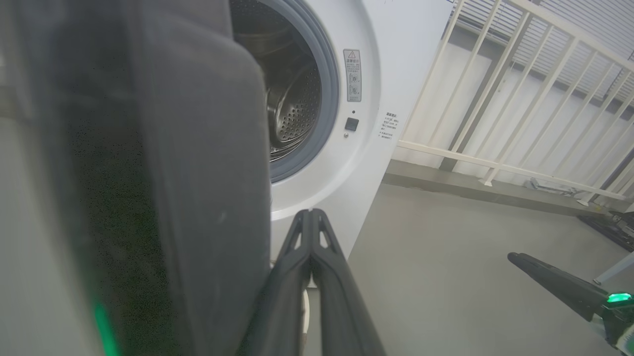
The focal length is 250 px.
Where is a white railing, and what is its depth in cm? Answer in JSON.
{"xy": [560, 167], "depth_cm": 146.4}
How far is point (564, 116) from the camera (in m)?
1.30
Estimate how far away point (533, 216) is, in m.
1.40
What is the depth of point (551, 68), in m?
1.17
